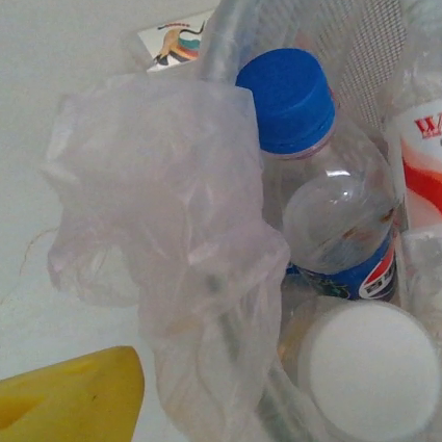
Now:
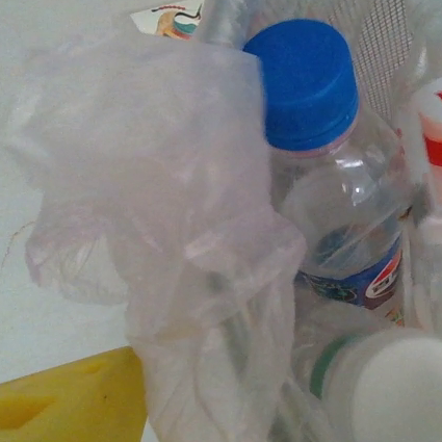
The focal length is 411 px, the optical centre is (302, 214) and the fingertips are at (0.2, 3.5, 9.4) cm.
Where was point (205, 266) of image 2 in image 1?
[204, 270]
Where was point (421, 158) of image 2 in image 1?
[400, 179]
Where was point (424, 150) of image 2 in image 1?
[403, 173]
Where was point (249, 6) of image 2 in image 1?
[239, 44]
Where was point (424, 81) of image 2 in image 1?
[406, 106]
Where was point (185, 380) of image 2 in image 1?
[189, 365]
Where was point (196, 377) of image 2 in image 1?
[197, 362]
